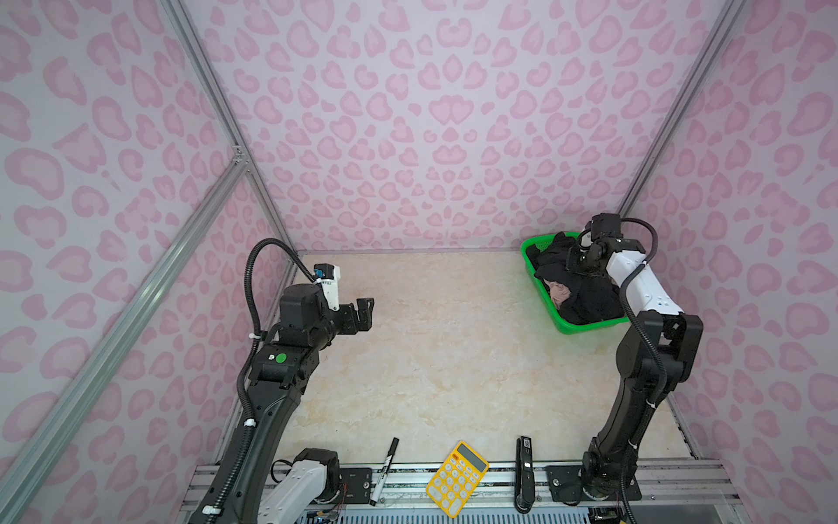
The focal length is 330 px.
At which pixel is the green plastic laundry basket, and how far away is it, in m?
(541, 243), 1.143 m
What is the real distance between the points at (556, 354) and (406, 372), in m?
0.444
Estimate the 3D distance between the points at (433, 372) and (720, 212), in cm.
81.9
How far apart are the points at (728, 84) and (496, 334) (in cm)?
82.2
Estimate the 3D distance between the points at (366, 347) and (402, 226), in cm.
45.4
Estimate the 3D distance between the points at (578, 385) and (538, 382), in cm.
11.1
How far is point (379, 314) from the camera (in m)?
1.058
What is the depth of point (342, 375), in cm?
92.5
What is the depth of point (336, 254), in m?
1.237
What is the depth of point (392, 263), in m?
1.199
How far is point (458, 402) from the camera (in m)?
0.873
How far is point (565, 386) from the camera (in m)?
0.901
